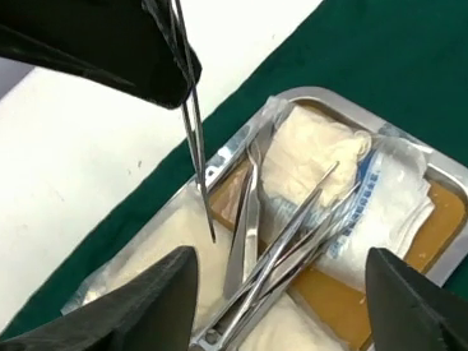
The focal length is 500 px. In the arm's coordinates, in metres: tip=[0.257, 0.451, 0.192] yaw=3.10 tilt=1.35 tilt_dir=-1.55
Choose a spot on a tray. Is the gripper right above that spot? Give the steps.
Tray: pixel (455, 226)
Going straight down, the gripper lands at: (347, 347)
Offset right in the picture ≈ 0.073 m
Offset up in the picture ≈ 0.076 m
Picture right, in the arm's axes = (cos(yaw), sin(yaw)) = (cos(3.10), sin(3.10)) = (-0.999, 0.042)
Picture up, in the arm's axes = (-sin(yaw), cos(yaw)) = (-0.042, -0.999)
Move = offset right · picture right + offset up · picture up = 0.073 · (-0.999, 0.042) + 0.076 · (-0.042, -0.999) = (-0.076, -0.073) m
New position = tip + move = (0.257, 0.451) + (-0.076, -0.073) = (0.181, 0.378) m
Length of the move = √((-0.076)² + (-0.073)²) = 0.105 m
Lined up (within 0.02 m)? 0.105 ≥ 0.02, so no
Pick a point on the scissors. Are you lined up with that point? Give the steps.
Scissors: pixel (209, 347)
Going straight down, the gripper lands at: (347, 347)
Offset right in the picture ≈ -0.085 m
Offset up in the picture ≈ 0.002 m
Picture right, in the arm's axes = (cos(yaw), sin(yaw)) = (cos(3.10), sin(3.10)) = (-0.999, 0.042)
Picture up, in the arm's axes = (-sin(yaw), cos(yaw)) = (-0.042, -0.999)
Move = offset right · picture right + offset up · picture up = -0.085 · (-0.999, 0.042) + 0.002 · (-0.042, -0.999) = (0.085, -0.006) m
New position = tip + move = (0.257, 0.451) + (0.085, -0.006) = (0.342, 0.445) m
Length of the move = √(0.085² + (-0.006)²) = 0.085 m
Lined up (within 0.02 m)? 0.085 ≥ 0.02, so no
